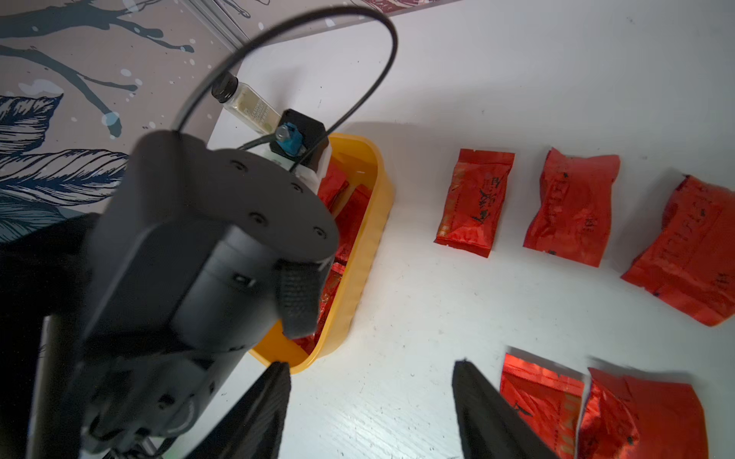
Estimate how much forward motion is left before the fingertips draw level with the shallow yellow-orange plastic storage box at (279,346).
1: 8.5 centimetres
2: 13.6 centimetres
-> 2
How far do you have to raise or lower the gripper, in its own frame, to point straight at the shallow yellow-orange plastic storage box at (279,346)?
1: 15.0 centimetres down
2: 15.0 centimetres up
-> 1
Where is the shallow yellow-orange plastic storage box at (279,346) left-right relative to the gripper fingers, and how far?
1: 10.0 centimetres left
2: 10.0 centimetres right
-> 1
